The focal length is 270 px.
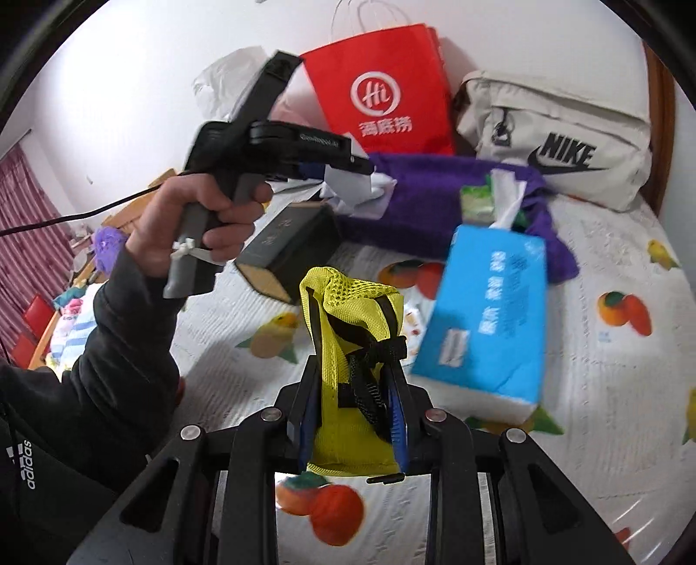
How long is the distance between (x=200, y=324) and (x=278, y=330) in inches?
5.57

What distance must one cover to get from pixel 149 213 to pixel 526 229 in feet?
1.191

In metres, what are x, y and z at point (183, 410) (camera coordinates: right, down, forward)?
(-0.200, 0.134, 0.247)

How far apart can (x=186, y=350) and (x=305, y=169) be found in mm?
279

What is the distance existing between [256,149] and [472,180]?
0.340m

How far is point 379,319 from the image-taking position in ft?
0.370

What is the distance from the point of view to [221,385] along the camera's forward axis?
25.7 cm

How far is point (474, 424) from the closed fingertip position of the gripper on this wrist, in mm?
116

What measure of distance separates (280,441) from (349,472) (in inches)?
1.43

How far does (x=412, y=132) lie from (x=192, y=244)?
0.399m

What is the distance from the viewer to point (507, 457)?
2.11 inches

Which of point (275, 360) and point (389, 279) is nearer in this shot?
point (275, 360)

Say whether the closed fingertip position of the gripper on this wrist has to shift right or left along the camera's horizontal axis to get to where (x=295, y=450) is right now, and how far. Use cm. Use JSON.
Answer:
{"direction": "left", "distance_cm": 1.7}

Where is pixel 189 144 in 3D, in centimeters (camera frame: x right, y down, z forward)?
(-57.4, -52.8, 69.4)

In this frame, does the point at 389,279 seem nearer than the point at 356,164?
No

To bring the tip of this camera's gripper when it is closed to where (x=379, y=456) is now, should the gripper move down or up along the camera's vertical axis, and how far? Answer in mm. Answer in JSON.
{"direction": "down", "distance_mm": 23}

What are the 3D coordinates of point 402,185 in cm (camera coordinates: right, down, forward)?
(8.0, -18.3, 41.3)

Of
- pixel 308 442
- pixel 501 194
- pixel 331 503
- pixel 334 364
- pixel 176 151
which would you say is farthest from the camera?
pixel 176 151

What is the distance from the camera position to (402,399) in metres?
0.081

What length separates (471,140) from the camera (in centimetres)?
37.5

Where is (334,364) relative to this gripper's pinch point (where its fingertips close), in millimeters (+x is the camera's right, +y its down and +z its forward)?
(-9, -10, -27)

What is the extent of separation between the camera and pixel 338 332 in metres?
0.118

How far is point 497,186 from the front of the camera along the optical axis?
23.1cm

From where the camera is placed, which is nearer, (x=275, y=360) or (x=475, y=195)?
(x=275, y=360)

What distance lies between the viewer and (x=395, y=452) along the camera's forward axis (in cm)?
7.3

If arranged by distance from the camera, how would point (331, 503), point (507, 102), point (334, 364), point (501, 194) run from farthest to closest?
point (507, 102) → point (501, 194) → point (331, 503) → point (334, 364)

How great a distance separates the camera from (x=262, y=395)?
238 millimetres
